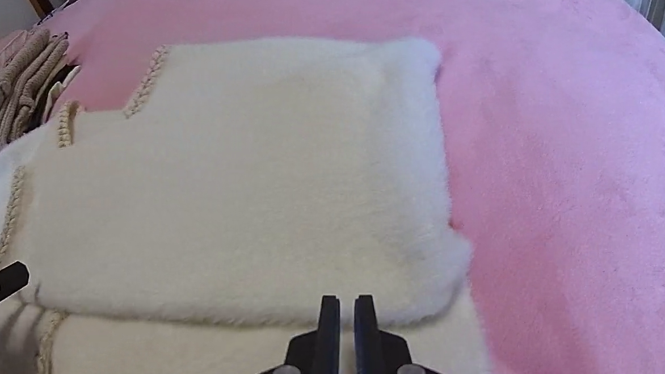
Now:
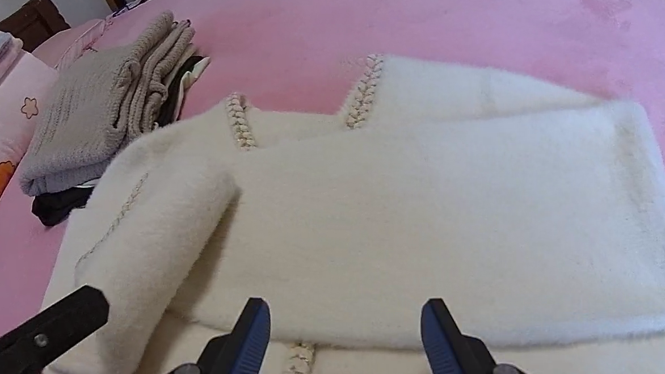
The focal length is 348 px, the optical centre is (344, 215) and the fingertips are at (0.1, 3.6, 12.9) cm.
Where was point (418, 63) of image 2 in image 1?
[202, 46]
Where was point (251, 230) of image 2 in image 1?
[47, 217]
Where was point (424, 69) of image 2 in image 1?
[202, 52]
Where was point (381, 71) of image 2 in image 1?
[163, 62]
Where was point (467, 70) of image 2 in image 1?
[244, 43]
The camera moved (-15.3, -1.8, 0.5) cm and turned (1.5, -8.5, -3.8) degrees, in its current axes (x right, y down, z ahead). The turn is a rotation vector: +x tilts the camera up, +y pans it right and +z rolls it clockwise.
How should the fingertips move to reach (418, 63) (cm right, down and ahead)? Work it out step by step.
Match in image 1: (202, 46)
Lens distortion: too large to triangulate
Estimated depth ≈ 30.1 cm
Right of the camera ≈ 7.0 cm
Down from the camera ≈ -14.4 cm
Offset = (right, down, depth) − fingertips = (7.0, -14.4, 30.1) − (0.1, 3.6, 12.9) = (6.9, -18.0, 17.2) cm
Would the fingertips close on that exact spot? no
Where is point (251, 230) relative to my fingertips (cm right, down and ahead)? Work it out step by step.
Match in image 1: (47, 217)
Lens distortion: too large to triangulate
Estimated depth ≈ 25.0 cm
Right of the camera = (x − centre x) × depth ÷ focal length = (251 − 344) × 25.0 ÷ 348 = -6.7 cm
Down from the camera = (y − centre y) × depth ÷ focal length = (230 − 215) × 25.0 ÷ 348 = 1.1 cm
Offset = (right, down, depth) − fingertips = (-6.7, 1.1, 25.0) − (0.1, 3.6, 12.9) = (-6.8, -2.5, 12.1) cm
Would the fingertips close on that exact spot? no
